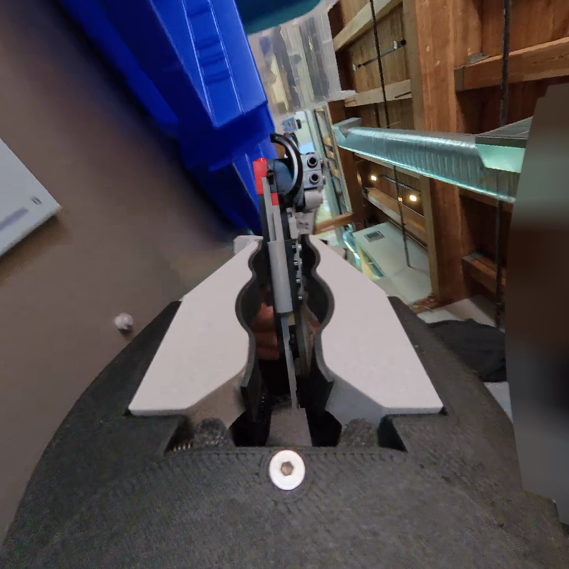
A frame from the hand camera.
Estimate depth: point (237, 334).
About 0.08 m.
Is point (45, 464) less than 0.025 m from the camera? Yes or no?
No.
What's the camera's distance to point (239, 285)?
It's about 0.10 m away.
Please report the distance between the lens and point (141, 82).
The depth is 0.21 m.
